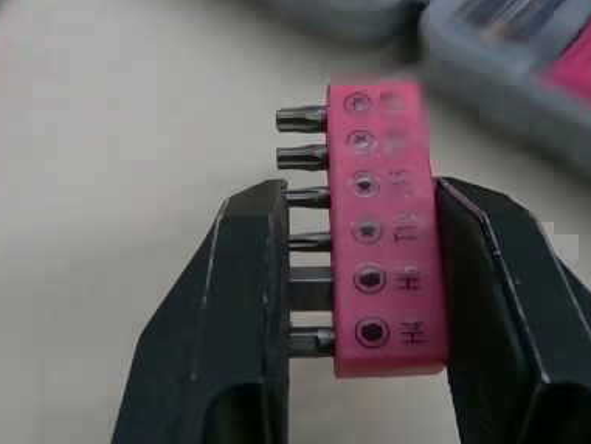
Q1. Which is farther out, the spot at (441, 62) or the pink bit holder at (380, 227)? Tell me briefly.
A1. The spot at (441, 62) is further away.

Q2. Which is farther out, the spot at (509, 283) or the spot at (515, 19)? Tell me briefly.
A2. The spot at (515, 19) is further away.

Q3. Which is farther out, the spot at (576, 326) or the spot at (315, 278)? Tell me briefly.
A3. The spot at (315, 278) is further away.

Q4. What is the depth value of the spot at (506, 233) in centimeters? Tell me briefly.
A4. Depth: 7.0 centimetres.

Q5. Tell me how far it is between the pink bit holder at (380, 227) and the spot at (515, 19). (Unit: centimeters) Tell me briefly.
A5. 11.5 centimetres

